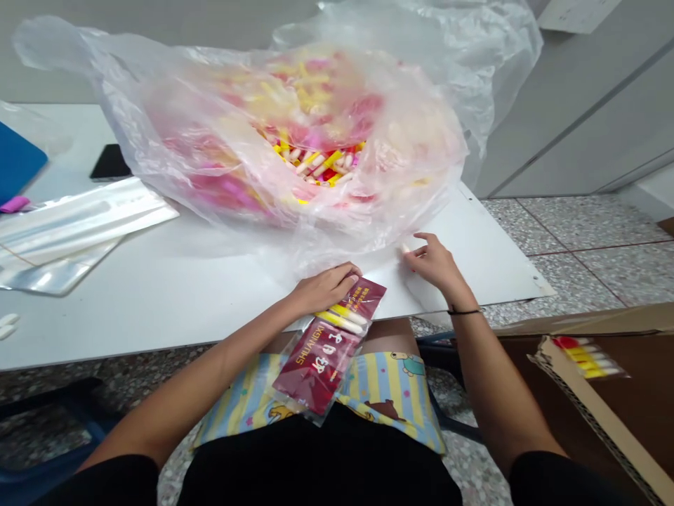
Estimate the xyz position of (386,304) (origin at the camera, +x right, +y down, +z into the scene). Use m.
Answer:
(0.079, 0.109, 0.356)

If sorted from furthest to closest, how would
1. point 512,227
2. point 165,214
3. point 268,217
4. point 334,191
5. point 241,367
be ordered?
point 512,227 > point 165,214 > point 268,217 > point 334,191 > point 241,367

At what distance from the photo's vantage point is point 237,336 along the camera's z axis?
265 mm

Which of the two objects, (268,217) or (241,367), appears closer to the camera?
(241,367)

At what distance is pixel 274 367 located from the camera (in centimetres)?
35.7

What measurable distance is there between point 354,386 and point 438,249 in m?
0.33

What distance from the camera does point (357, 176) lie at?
355mm

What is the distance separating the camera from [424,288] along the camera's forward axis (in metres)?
0.39

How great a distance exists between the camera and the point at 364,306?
1.144ft

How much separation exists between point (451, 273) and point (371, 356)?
242 millimetres

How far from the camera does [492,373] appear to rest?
25.7 centimetres

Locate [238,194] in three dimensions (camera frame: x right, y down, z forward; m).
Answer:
(-0.156, -0.122, 0.345)

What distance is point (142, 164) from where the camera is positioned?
0.25 metres

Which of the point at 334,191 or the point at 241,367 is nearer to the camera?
the point at 241,367

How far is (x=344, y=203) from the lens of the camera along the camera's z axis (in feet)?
1.15

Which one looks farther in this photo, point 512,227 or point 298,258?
point 512,227

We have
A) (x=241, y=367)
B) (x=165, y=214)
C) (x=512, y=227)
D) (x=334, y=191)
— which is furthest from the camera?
(x=512, y=227)

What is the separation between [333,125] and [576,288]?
5.832 feet

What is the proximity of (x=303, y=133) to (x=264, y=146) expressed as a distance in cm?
12.0

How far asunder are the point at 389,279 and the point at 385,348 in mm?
170

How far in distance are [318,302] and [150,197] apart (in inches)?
15.76

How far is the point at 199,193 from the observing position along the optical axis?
0.919 ft

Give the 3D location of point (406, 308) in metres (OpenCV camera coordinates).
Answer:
(0.111, 0.117, 0.356)
